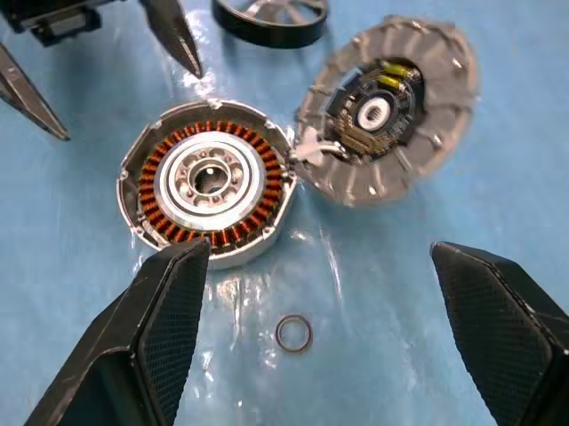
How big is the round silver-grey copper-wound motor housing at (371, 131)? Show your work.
True size ≈ 8.9 cm
Edges: (328, 196), (446, 24)
Apparent size = sqrt((446 - 328)^2 + (196 - 24)^2) = 209 px
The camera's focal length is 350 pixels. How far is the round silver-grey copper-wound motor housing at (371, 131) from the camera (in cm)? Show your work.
Depth = focal length * true size / apparent size = 350 * 8.9 / 209 = 14.9 cm
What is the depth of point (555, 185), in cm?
22.3
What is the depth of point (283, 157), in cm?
20.0
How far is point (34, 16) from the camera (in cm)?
18.6
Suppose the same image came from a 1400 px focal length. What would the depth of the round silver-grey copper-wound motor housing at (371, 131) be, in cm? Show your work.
Depth = focal length * true size / apparent size = 1400 * 8.9 / 209 = 59.6 cm
